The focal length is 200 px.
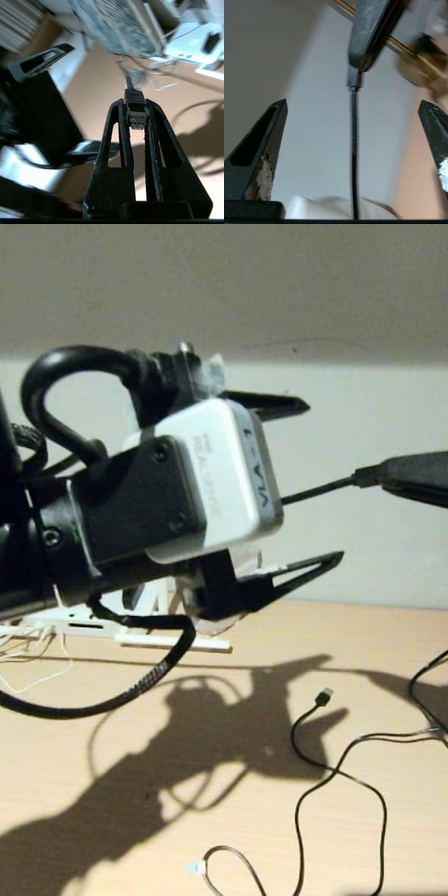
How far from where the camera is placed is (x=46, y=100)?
8.20 inches

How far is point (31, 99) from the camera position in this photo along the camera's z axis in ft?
0.653

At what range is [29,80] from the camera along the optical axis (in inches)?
7.85

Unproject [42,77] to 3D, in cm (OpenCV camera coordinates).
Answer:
(-7.1, -3.6, 20.8)

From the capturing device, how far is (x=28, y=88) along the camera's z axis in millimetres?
198

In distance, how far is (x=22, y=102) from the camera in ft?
0.635

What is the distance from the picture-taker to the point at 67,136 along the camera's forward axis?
0.220 m

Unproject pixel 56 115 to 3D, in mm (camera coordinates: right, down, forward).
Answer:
(-59, 4, 213)

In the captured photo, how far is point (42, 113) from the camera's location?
0.670 feet

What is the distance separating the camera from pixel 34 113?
200 millimetres

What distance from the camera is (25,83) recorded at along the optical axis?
0.197 metres
